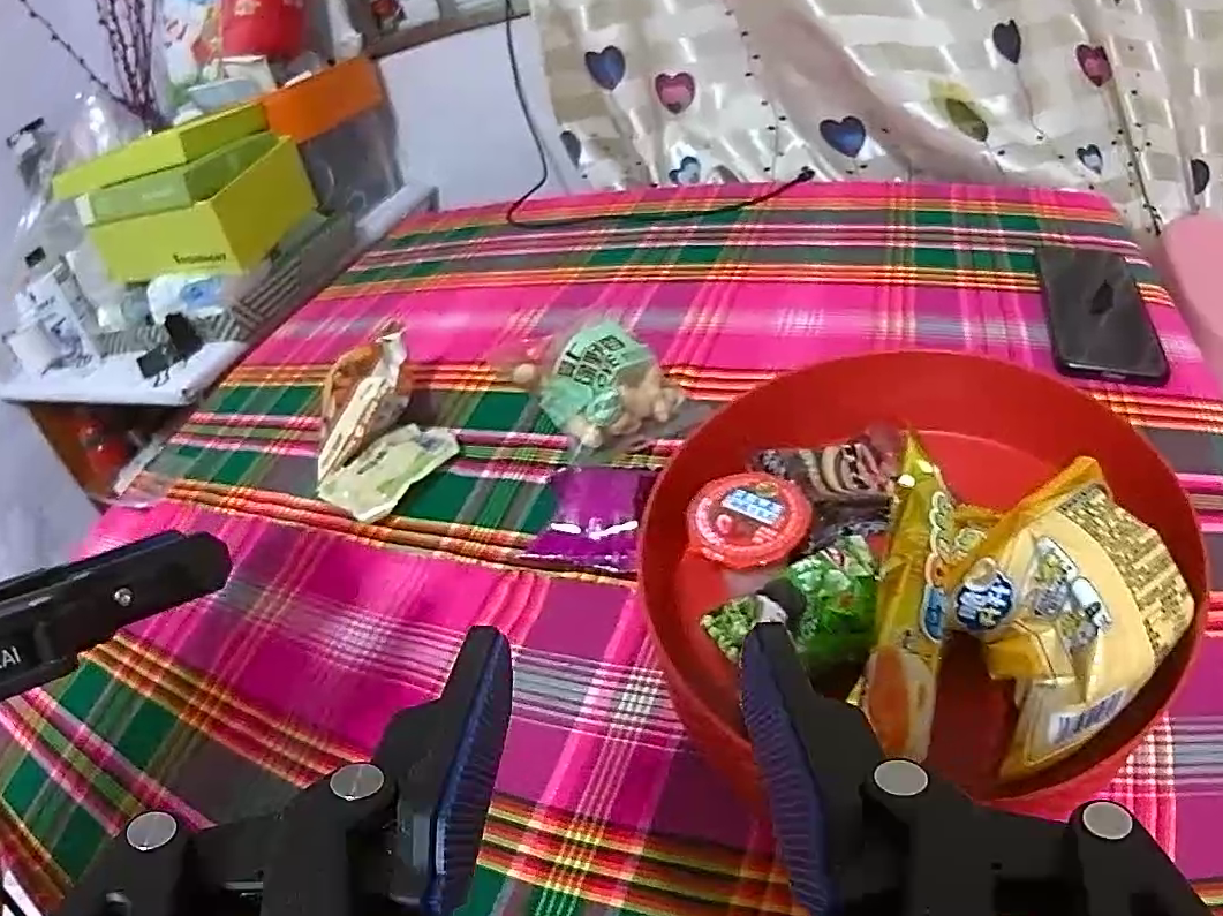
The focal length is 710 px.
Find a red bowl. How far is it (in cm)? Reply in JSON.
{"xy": [1003, 428], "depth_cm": 30.5}
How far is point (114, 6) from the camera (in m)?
0.744
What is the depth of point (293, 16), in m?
0.707
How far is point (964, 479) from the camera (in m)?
0.306
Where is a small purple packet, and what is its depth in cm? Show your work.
Location: (594, 531)
Edge pixels: (579, 568), (601, 467)
Span in pixels = √((601 − 579)² + (568 − 467)²) = 103 px
Physical span ≈ 4.8 cm
Depth = focal length × physical span ÷ span in pixels = 710 × 4.8 ÷ 103 = 33.1 cm
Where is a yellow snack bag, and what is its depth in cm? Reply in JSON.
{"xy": [895, 693], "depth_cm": 18.7}
